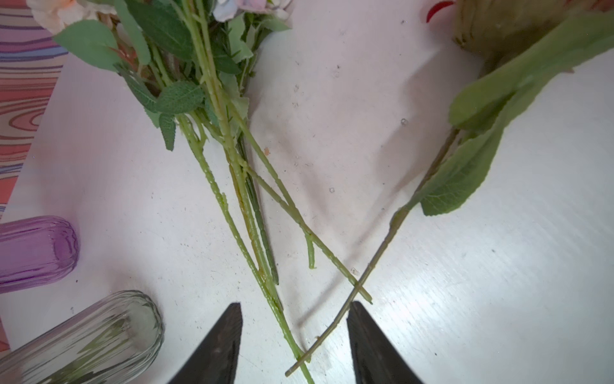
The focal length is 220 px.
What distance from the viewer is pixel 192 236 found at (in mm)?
265

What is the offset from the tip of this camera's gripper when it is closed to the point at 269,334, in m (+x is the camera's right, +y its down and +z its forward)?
(-0.026, 0.091, 0.132)

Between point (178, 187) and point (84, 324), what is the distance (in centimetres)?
18.1

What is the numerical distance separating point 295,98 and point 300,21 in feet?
0.214

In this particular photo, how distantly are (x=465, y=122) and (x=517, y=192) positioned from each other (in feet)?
0.227

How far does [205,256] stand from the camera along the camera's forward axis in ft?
0.845

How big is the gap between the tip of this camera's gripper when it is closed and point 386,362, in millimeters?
43

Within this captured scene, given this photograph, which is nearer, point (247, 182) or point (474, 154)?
point (474, 154)

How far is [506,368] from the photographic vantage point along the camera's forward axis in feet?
0.496

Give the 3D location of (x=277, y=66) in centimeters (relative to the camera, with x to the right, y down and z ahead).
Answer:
(-1.7, -11.5, 21.1)

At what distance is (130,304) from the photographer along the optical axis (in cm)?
28.0

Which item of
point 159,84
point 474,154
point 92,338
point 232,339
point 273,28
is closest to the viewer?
point 232,339

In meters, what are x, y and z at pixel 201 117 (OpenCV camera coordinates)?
(-0.077, -0.057, 0.178)

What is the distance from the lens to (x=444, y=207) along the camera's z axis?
0.148 m

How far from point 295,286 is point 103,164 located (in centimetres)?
34.5

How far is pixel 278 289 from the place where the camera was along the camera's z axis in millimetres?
220

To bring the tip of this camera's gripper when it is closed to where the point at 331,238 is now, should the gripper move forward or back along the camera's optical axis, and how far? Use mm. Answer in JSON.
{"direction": "forward", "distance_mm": 102}

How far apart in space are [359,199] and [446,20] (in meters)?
0.139

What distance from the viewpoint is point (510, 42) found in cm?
11.2

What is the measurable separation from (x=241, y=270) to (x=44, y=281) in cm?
37.0

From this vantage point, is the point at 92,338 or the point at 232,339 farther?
the point at 92,338

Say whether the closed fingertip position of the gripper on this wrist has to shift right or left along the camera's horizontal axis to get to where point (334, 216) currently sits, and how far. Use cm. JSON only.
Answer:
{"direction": "right", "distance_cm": 3.7}

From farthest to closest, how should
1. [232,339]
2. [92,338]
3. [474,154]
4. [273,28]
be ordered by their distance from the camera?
[92,338]
[273,28]
[474,154]
[232,339]

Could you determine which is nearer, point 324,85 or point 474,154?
point 474,154

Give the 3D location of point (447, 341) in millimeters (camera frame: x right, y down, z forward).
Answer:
(117, 108, 164)

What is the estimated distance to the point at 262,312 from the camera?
0.751 ft

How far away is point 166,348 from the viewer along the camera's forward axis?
0.292 m
